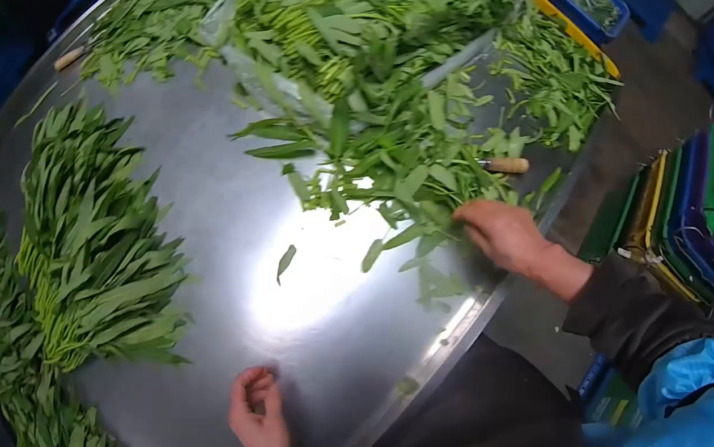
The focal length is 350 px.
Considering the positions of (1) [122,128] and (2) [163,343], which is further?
(1) [122,128]

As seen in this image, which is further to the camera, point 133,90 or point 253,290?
point 133,90

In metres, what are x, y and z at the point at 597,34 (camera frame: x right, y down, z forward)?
(1.030, -0.827, 1.100)

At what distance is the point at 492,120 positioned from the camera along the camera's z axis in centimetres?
62.1

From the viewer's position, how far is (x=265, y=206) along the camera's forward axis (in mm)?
537

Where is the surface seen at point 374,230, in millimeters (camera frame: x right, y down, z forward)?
(27, 11, 538)

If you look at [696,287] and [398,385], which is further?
[696,287]

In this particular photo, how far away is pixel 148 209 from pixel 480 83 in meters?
0.661

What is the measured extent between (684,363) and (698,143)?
55.83 inches

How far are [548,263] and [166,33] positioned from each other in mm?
804

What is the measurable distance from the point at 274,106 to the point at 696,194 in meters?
1.295

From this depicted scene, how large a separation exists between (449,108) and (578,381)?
5.036 ft

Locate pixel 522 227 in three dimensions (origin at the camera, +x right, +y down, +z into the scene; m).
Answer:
(0.205, 0.009, 0.405)

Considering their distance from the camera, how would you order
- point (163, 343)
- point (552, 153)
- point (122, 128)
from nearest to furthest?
point (163, 343) → point (122, 128) → point (552, 153)

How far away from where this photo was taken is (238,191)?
21.41 inches

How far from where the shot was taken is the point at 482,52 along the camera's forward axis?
0.651 m

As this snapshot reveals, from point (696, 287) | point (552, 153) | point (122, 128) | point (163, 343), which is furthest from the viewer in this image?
point (696, 287)

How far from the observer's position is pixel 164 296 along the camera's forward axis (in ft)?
1.579

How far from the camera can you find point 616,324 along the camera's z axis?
0.279m

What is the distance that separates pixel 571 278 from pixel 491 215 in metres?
0.134

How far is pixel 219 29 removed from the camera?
22.51 inches

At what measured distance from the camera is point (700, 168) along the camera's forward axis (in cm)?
81.2

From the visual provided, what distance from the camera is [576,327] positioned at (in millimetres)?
321
